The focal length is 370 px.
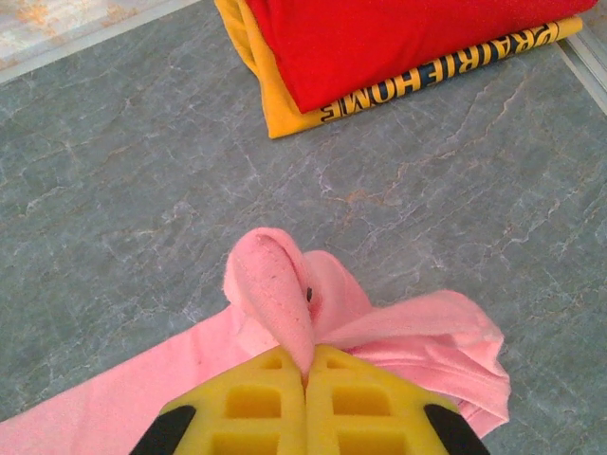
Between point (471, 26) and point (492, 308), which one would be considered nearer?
point (492, 308)

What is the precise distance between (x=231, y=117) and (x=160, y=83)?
0.084m

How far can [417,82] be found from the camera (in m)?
0.298

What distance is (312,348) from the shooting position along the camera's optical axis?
3.32 inches

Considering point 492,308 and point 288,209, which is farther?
point 288,209

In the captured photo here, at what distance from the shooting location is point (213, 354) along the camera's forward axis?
26.4 centimetres

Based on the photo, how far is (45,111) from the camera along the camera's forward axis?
14.09 inches

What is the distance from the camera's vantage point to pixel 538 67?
0.302 meters

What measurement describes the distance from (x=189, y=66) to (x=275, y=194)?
161mm

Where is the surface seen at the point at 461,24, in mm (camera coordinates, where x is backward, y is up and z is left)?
(-281, 154, -118)

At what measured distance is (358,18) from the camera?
0.958 ft

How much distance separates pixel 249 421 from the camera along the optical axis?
0.059 metres

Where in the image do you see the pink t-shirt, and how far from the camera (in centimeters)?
[270,280], 9.0 centimeters

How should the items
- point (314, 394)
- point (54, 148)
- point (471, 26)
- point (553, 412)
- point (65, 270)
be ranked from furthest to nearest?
point (54, 148)
point (65, 270)
point (471, 26)
point (553, 412)
point (314, 394)

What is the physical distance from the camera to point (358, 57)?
285 mm

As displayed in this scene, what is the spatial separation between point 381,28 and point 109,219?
0.271m

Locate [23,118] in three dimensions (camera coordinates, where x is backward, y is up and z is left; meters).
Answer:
(-0.359, 0.104, 0.278)

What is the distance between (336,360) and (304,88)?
246 millimetres
